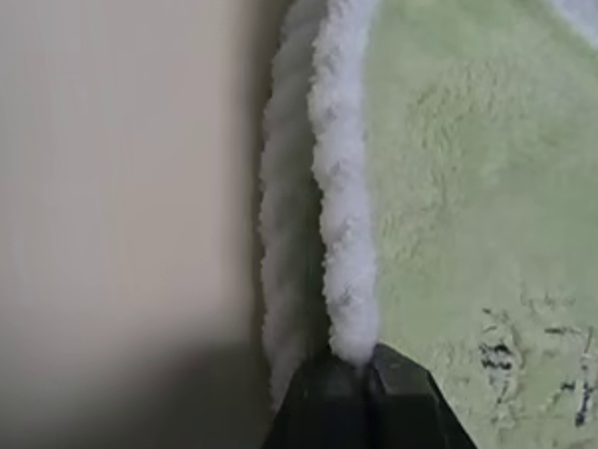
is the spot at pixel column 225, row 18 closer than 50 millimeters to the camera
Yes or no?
no
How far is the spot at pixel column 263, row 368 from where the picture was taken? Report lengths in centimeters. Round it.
13 centimeters, roughly.
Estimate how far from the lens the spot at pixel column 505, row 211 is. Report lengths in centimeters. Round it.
15 centimeters or so.
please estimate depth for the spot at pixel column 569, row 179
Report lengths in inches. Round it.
Close to 7 inches.
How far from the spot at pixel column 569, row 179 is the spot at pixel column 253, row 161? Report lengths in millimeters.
About 72 millimeters.
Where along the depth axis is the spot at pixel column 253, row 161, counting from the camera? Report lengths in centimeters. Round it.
13 centimeters from the camera.
